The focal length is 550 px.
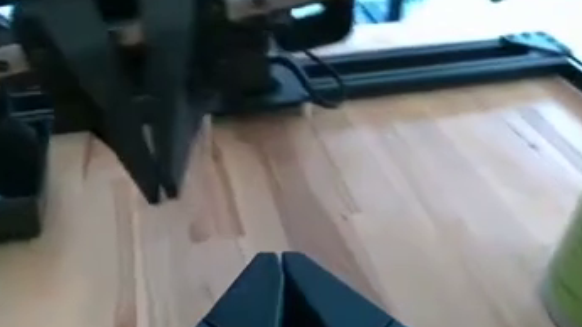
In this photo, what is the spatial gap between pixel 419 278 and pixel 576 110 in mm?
315

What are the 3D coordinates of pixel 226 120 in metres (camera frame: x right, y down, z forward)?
(-0.068, -0.045, 0.568)

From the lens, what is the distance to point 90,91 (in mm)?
169

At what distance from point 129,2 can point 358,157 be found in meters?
0.351

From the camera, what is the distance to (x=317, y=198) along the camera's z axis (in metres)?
0.475

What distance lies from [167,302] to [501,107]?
415 millimetres

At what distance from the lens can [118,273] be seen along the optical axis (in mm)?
395

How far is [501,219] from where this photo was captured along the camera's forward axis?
46.3 cm

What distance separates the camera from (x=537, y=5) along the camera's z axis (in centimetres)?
306.1

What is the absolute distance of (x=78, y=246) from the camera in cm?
41.5

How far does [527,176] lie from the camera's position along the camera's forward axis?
1.673 feet

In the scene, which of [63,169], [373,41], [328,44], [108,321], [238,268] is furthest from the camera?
[373,41]

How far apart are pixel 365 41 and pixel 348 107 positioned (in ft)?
0.449

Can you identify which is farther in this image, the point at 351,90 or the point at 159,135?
the point at 351,90

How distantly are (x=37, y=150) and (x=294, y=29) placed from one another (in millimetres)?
298

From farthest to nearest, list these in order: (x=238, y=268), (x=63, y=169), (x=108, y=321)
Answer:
(x=63, y=169) > (x=238, y=268) > (x=108, y=321)

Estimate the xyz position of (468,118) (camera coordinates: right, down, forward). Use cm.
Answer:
(18.0, -4.6, 58.6)

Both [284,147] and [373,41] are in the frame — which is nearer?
[284,147]

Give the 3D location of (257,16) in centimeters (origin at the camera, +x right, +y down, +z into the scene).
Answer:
(-1.3, -5.7, 21.2)

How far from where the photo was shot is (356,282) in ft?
1.319

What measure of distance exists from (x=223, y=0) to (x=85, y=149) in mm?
370

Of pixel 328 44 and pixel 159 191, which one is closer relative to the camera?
pixel 159 191

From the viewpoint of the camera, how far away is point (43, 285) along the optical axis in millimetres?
382
